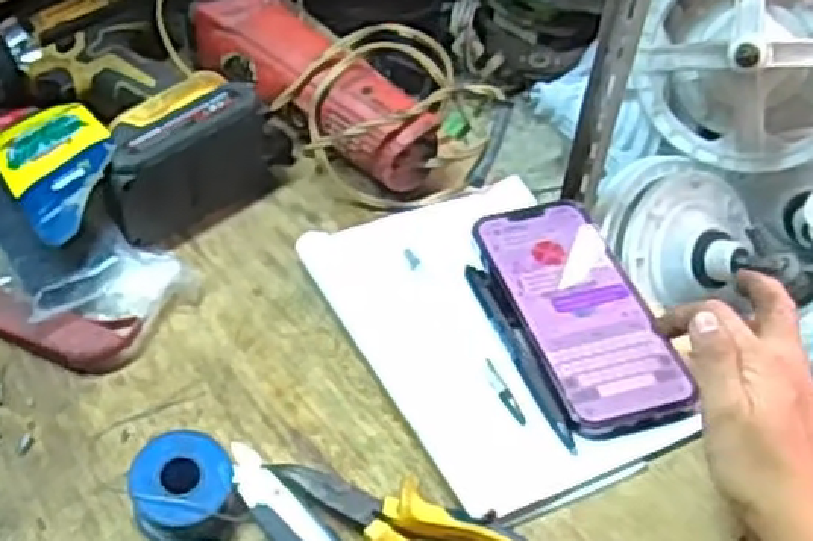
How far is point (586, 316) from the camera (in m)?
0.636
